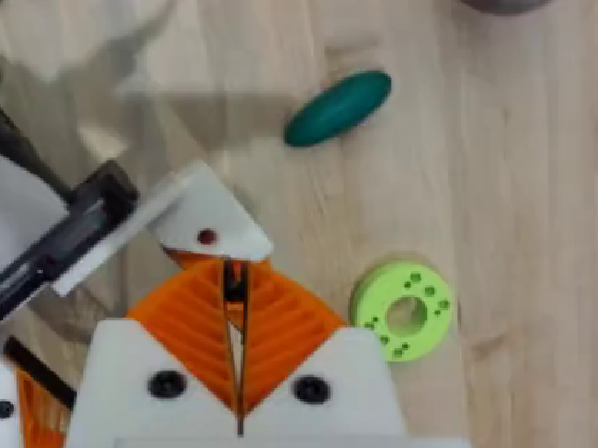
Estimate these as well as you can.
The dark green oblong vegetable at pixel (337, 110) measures 3.5 cm across.
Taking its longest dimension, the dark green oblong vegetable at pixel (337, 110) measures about 9.0 cm.
